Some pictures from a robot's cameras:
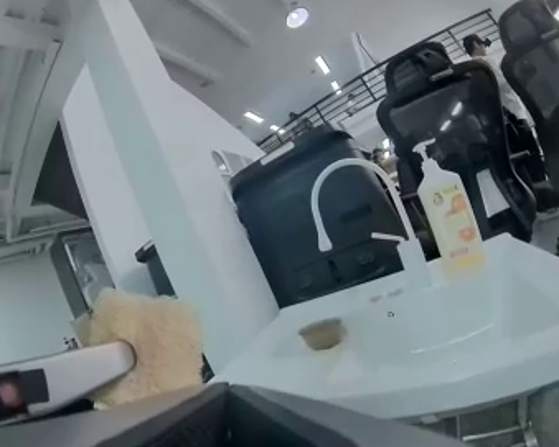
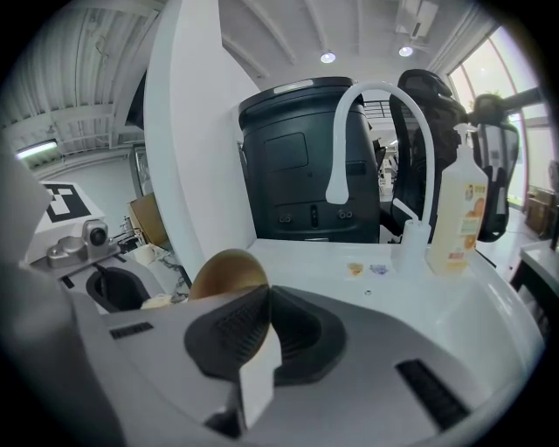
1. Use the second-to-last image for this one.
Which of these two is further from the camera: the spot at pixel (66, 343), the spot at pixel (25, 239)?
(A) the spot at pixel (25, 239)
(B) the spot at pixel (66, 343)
A
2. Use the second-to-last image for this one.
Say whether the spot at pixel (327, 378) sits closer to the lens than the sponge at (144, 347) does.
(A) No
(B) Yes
A
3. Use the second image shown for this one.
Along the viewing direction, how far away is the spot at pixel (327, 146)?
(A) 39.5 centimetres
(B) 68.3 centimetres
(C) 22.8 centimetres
A
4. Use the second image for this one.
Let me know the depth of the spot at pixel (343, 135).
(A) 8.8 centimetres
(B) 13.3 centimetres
B
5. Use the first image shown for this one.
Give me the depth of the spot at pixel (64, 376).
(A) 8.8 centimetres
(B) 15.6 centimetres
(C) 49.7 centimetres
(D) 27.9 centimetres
A
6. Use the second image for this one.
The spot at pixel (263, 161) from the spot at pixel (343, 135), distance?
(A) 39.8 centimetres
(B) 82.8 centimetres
A
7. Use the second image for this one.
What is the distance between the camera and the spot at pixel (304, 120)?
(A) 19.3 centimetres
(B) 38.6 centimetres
B
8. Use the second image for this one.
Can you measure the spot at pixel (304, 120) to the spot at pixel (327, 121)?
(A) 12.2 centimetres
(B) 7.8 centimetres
B
